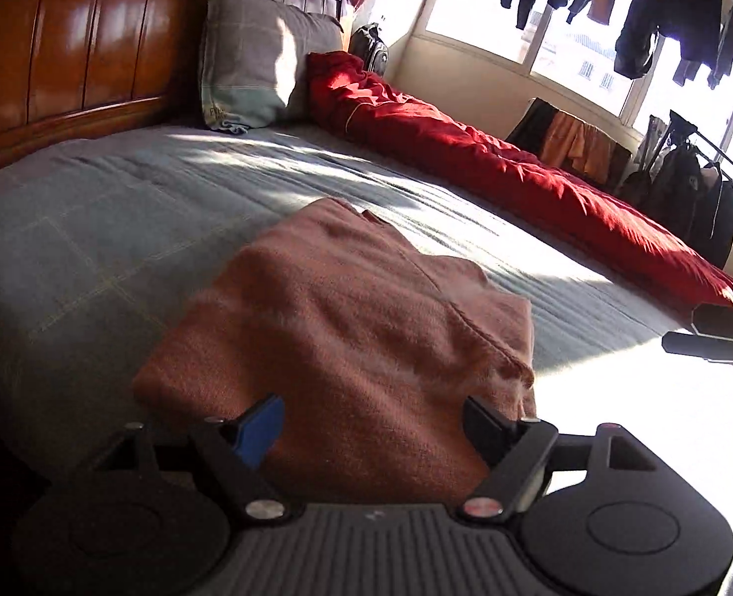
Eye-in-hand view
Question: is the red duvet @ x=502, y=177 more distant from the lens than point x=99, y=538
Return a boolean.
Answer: true

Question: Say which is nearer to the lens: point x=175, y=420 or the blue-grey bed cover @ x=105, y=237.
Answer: Point x=175, y=420, by the look of it.

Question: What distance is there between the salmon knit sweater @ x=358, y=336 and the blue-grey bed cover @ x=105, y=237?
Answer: 270 millimeters

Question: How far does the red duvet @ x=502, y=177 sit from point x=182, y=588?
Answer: Straight line: 899 millimeters.

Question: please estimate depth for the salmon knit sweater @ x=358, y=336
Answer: Estimated at 209 millimeters.

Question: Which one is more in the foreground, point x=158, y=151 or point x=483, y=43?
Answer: Point x=158, y=151 is closest.

